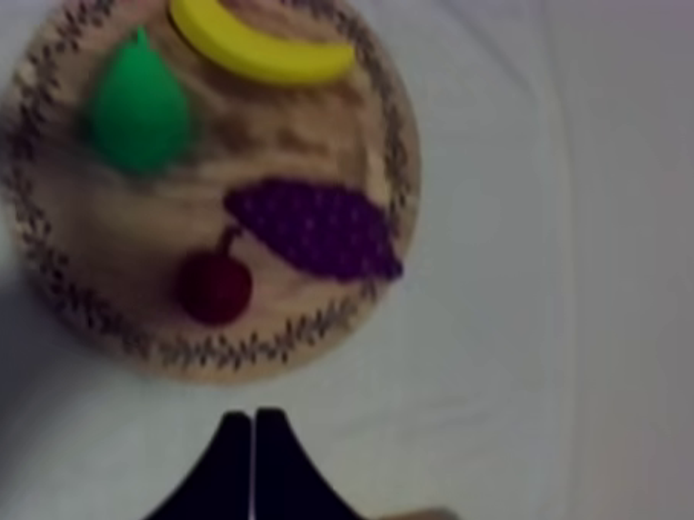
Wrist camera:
Question: With respect to the banana, is the pear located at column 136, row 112 on the right or the left as seen in the photo?
Answer: Left

Question: Moving the banana horizontally to reach the wooden board located at column 107, row 227: right or left?
Answer: Left

Question: Direction in the image for moving the banana to the wooden board located at column 107, row 227? Answer up or down.
Answer: Down

Question: Quick one: the pear narrower than 3 centimeters? Return a boolean.
Answer: False

